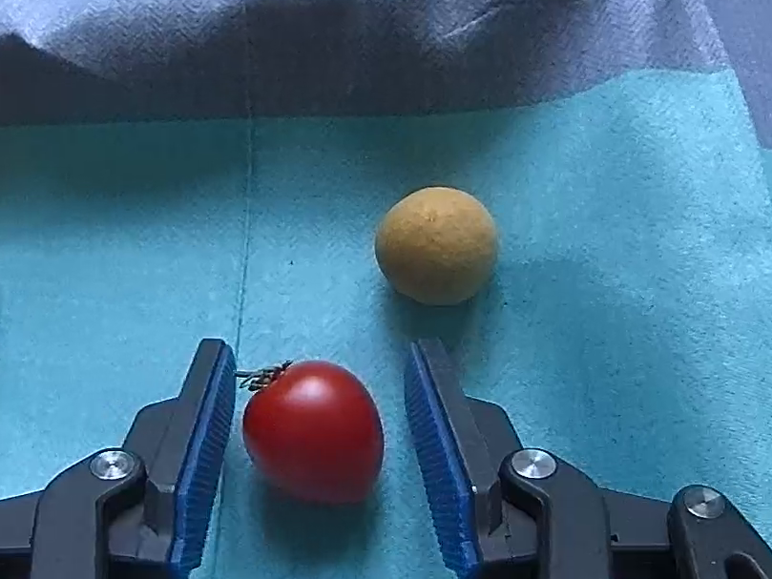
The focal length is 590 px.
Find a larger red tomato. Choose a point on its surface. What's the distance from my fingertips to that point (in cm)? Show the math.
Where the fingertips would meet: pixel (322, 365), depth: about 12.9 cm
Larger red tomato: pixel (312, 429), depth: about 10.4 cm
Ahead = object depth - fingertip depth = 10.4 - 12.9 = -2.5 cm
Right of the fingertips: about -0.2 cm
Down from the fingertips: about 0.5 cm
Distance = sqrt(ahead^2 + right^2 + down^2) = sqrt((-2.5)^2 + (-0.2)^2 + 0.5^2) = 2.6 cm
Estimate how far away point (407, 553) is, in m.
0.110
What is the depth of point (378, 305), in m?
0.137
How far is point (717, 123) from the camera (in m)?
0.110
